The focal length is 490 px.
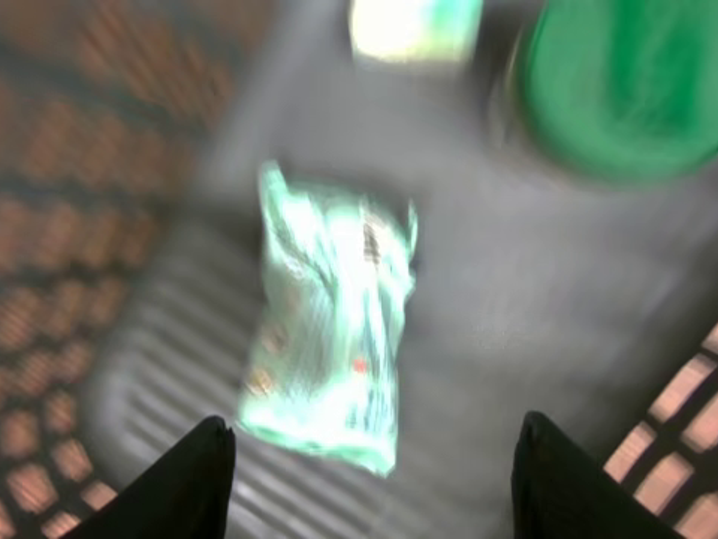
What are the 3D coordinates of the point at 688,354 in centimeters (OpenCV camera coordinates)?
(14.6, 3.8, 21.3)

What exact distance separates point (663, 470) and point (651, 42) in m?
0.162

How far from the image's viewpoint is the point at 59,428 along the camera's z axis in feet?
0.783

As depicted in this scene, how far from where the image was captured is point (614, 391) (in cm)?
23.2

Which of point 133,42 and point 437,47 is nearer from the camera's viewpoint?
point 133,42

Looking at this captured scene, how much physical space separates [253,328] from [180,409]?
0.205 feet

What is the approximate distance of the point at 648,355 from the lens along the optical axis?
8.95 inches

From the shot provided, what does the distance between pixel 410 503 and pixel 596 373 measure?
0.377 ft

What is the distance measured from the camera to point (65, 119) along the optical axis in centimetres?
14.9

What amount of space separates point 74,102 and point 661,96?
17.4 centimetres

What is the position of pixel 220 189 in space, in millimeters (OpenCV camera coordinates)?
(-68, -39, 237)

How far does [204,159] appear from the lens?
0.747 feet

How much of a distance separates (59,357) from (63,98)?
4.99 inches

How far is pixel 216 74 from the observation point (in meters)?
0.201

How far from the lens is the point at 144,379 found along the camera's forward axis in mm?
259

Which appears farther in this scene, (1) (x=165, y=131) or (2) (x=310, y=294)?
(2) (x=310, y=294)

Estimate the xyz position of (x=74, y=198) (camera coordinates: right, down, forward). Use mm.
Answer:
(-101, -25, 172)

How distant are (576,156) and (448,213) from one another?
0.089 metres

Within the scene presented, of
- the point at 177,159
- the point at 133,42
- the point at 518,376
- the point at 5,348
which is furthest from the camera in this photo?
the point at 518,376

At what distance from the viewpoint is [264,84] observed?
226 mm

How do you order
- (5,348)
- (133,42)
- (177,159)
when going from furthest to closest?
1. (177,159)
2. (5,348)
3. (133,42)

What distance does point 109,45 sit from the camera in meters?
0.148

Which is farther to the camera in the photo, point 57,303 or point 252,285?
point 252,285
